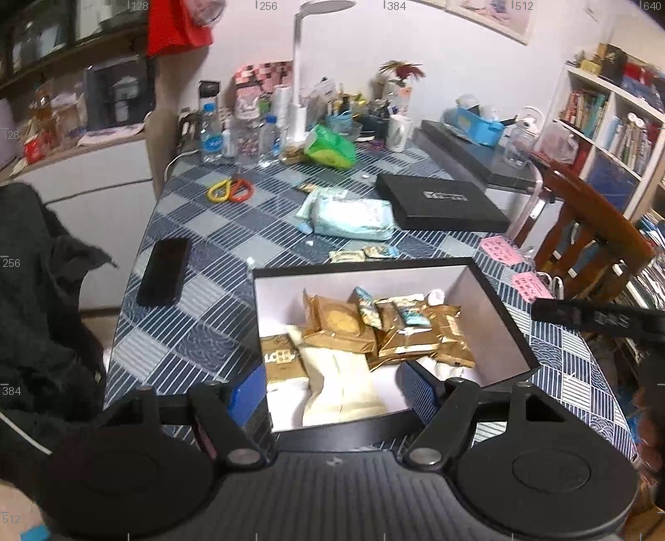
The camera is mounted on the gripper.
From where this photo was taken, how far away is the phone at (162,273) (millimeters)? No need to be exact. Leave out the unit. 477
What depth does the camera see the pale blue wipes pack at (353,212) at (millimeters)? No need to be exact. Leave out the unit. 606
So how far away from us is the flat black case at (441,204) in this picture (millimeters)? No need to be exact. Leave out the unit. 700
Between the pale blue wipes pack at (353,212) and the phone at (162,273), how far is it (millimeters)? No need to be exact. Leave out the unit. 379
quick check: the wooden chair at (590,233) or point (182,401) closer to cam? point (182,401)
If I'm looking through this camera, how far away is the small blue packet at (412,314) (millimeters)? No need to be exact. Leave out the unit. 383
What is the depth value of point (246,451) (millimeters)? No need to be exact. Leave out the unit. 62
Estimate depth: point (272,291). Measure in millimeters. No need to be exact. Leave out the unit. 387
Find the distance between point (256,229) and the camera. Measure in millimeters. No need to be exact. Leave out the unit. 602
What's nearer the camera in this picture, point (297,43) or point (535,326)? point (535,326)
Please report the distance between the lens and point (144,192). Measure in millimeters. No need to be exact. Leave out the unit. 829
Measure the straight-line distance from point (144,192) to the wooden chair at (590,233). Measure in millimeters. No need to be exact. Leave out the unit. 1401
